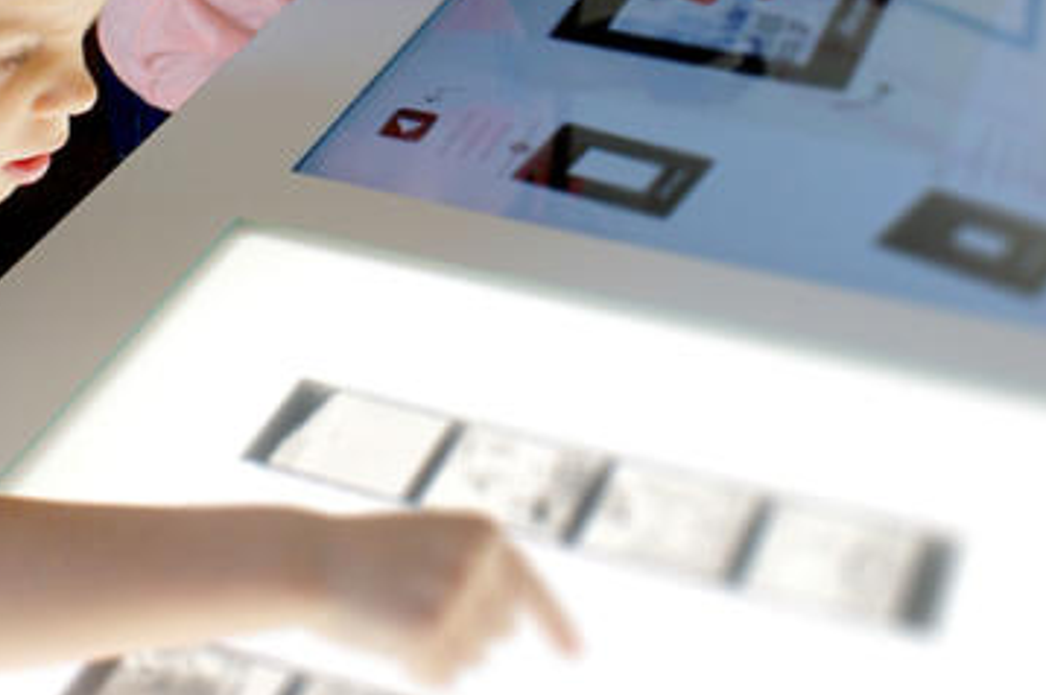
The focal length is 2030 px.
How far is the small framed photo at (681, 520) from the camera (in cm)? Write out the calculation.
Endpoints: (595, 501), (748, 541)
Real span: about 5.8 cm
Span in the image = sqrt((748 - 595)^2 + (541 - 501)^2) = 158 px
Depth = focal length * real span / span in the image = 2030 * 5.8 / 158 = 74.5 cm
